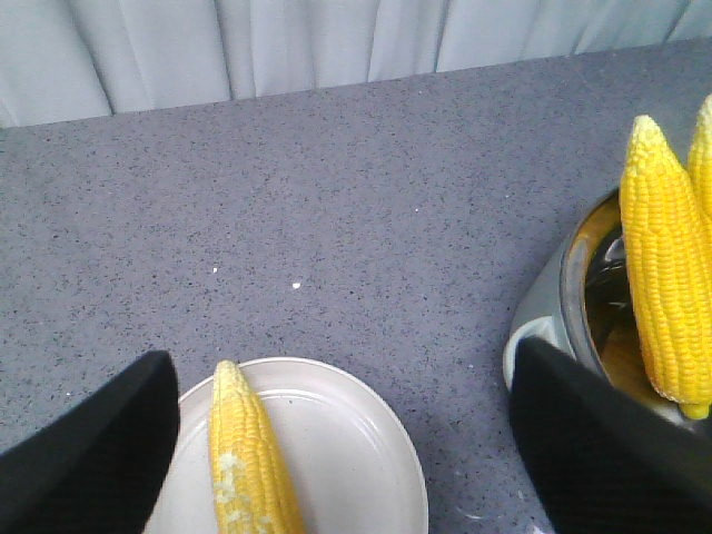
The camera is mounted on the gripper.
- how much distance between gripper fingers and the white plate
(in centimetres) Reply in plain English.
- Distance from the fingertips to the white plate: 29.3 cm.
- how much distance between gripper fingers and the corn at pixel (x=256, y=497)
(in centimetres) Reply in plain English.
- Distance from the fingertips to the corn at pixel (x=256, y=497): 25.1 cm.
